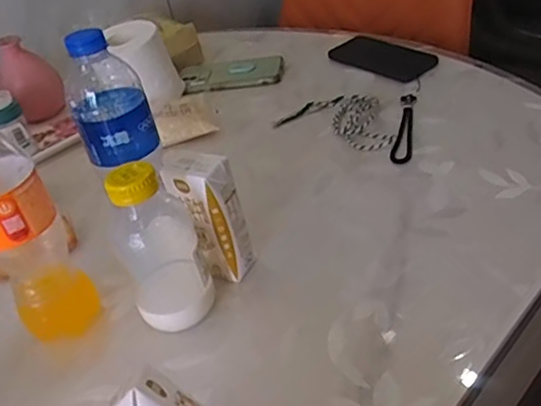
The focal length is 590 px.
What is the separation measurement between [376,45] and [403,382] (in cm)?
55.1

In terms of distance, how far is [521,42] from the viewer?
1.178 meters

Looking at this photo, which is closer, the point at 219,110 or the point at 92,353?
the point at 92,353

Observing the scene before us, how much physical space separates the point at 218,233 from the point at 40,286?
0.484ft

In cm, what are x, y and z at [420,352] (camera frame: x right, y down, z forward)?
(11.3, 11.3, 44.0)

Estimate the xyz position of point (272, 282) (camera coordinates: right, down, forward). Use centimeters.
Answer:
(0.2, 7.1, 53.2)

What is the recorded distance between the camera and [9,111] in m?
0.750

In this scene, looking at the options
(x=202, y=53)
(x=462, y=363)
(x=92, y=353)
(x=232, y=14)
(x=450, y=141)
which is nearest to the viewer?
(x=462, y=363)

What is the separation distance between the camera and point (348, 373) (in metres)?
0.437

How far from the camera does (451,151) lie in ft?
2.109

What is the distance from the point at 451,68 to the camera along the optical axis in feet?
2.487

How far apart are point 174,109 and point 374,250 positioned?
35.9 cm

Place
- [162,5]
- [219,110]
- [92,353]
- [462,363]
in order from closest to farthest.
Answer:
[462,363]
[92,353]
[219,110]
[162,5]

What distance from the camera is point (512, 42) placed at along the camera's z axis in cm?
119.2

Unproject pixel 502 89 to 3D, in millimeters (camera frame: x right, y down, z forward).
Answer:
(282, -138, 692)

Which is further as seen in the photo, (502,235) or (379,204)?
(379,204)

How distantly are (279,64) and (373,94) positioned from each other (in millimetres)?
169

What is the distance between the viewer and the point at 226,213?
50.0cm

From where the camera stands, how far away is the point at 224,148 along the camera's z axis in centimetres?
72.2

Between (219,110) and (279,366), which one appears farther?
(219,110)

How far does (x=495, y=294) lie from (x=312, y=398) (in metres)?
0.173

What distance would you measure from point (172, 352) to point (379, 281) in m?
0.181

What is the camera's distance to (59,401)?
1.568ft
